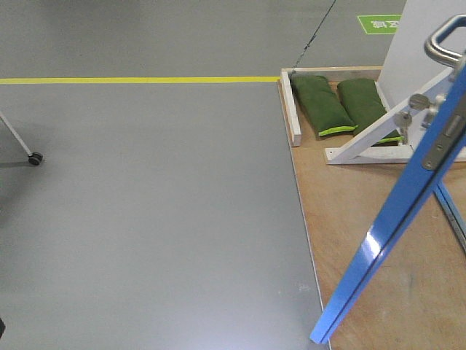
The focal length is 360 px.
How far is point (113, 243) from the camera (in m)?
1.451
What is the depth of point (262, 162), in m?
1.717
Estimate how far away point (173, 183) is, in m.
1.639
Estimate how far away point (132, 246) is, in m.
1.449
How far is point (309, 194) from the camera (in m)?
1.557
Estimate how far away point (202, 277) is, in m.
1.349
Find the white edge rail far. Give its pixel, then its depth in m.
(333, 74), 2.069 m
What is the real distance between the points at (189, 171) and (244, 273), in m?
0.567
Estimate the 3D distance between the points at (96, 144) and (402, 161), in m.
1.505
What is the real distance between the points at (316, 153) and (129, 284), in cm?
100.9
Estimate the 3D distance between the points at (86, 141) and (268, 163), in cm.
95.1
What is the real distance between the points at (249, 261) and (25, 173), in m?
1.128
